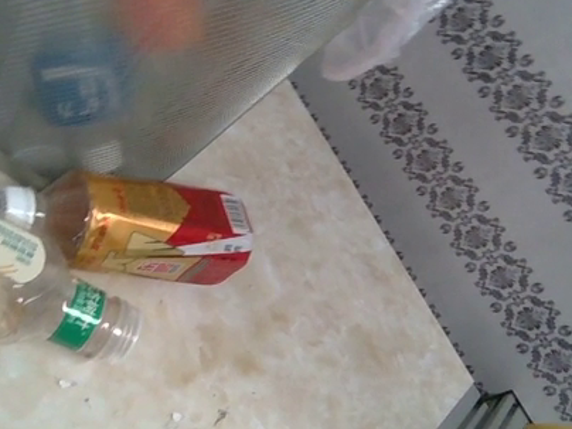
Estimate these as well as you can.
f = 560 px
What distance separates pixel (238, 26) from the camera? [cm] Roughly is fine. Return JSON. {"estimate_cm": 30}
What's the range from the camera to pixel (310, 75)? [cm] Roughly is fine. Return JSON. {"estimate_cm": 84}
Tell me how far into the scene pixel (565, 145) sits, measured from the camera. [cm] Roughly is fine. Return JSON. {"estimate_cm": 67}
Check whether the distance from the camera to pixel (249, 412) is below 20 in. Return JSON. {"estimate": true}
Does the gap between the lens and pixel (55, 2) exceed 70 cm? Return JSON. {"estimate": false}
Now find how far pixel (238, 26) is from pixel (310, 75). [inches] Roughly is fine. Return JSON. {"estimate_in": 22}
